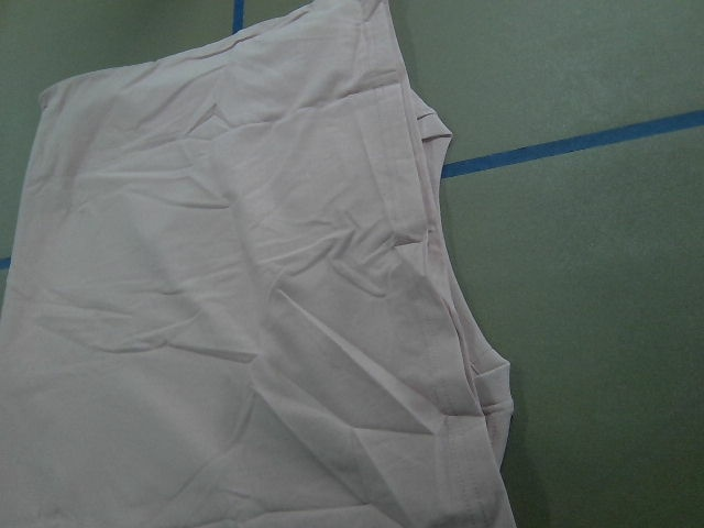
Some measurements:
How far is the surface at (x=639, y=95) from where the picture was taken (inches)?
Looks like 12.0 in.
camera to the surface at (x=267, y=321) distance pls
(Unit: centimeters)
32.4 cm or so.
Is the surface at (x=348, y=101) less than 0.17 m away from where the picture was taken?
no
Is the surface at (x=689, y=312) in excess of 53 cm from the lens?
no
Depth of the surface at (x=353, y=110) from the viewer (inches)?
It's 14.5 in away.
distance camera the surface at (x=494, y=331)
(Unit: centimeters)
It's 28.1 cm away.
